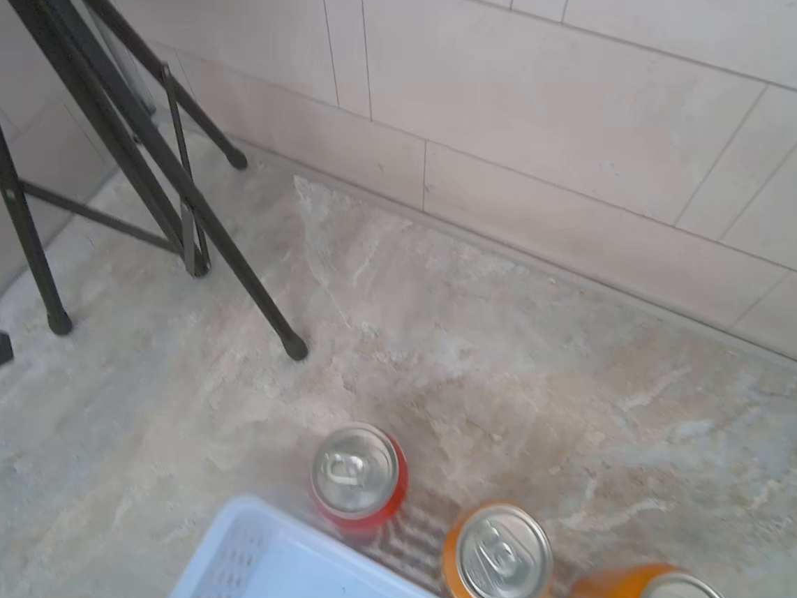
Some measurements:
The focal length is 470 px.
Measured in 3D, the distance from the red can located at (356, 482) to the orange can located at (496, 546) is 9.0 cm.
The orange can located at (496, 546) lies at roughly 27.1 cm from the camera.
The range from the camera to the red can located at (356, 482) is 28.9 cm.
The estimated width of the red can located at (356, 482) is 6.1 cm.
